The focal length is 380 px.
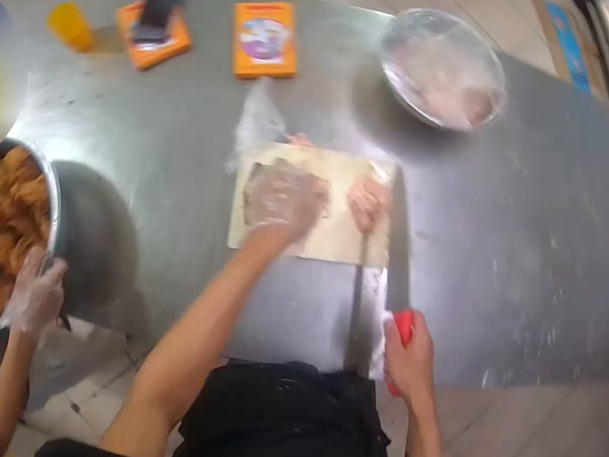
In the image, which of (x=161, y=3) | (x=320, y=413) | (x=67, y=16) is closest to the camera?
(x=320, y=413)

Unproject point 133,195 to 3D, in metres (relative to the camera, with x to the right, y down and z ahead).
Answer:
(-0.325, -0.063, 0.673)

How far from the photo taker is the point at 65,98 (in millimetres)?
683

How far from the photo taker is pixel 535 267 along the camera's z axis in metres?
0.725

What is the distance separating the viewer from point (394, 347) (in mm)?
523

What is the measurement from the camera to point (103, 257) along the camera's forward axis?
0.659 metres

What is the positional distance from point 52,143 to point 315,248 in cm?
60.2

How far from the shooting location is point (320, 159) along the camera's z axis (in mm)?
707

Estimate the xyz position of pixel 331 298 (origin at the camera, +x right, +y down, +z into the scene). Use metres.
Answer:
(0.049, 0.127, 0.685)

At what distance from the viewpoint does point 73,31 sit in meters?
0.640

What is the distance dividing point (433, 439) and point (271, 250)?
33.7 centimetres

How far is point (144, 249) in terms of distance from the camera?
66.0 centimetres

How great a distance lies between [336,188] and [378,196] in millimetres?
78

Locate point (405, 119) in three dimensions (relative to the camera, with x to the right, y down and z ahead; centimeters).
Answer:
(21.8, -23.0, 77.1)

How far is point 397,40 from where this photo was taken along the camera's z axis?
663 millimetres

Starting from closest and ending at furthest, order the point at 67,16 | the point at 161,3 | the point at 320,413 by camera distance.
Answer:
the point at 320,413
the point at 67,16
the point at 161,3

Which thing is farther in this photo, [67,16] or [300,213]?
[67,16]

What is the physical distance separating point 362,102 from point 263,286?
41.4cm

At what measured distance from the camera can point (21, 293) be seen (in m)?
0.464

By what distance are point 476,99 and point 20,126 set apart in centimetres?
99.1

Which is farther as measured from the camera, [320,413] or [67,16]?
[67,16]

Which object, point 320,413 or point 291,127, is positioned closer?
point 320,413

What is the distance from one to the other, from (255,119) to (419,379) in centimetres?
51.9
